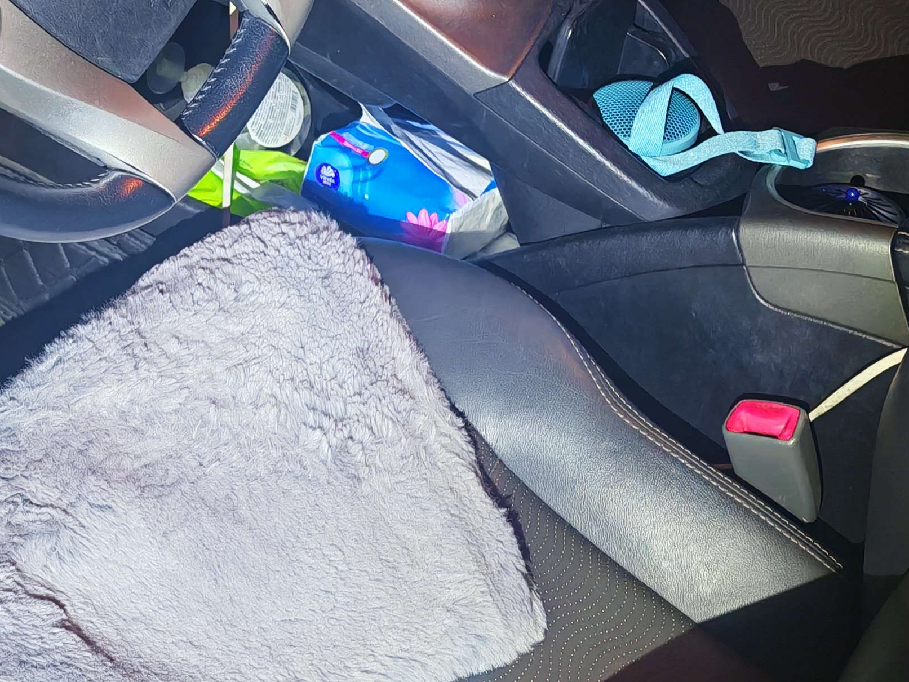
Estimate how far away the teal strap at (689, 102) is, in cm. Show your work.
Edge pixels: (594, 94), (814, 158)
Real size ≈ 14.5 cm
Size in the image = sqrt((814 - 594)^2 + (158 - 94)^2) = 229 px
Focal length ≈ 1730 px
Depth = focal length * real size / size in the image = 1730 * 14.5 / 229 = 109.5 cm
